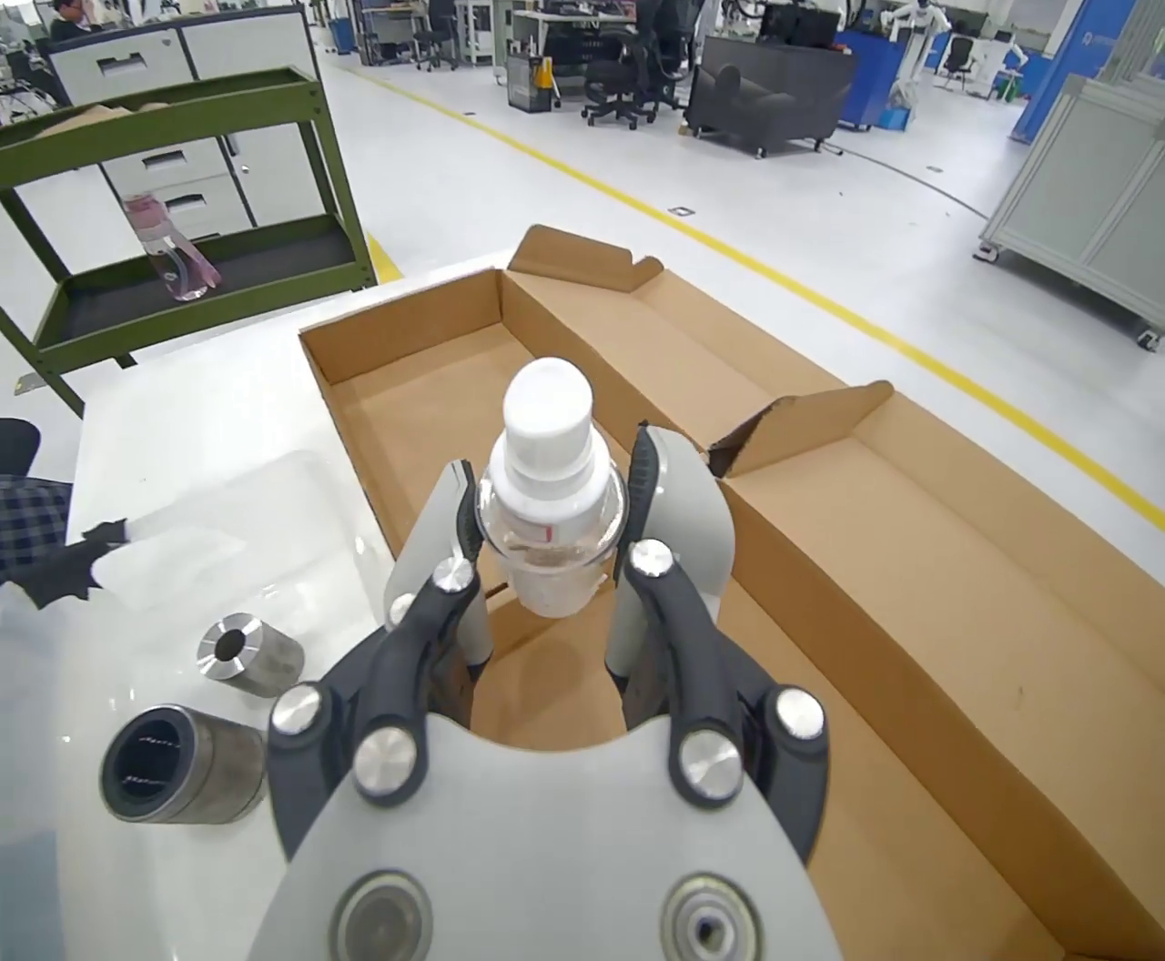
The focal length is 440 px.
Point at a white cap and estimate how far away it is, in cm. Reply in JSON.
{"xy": [549, 410], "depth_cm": 8.0}
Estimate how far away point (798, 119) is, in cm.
254.2
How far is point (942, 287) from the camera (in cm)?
169.3
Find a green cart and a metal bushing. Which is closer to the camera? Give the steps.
Green cart: pixel (207, 118), depth ≈ 63.4 cm
Metal bushing: pixel (246, 652), depth ≈ 23.4 cm
Comparison: 23.4 < 63.4
Answer: metal bushing
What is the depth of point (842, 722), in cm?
25.0
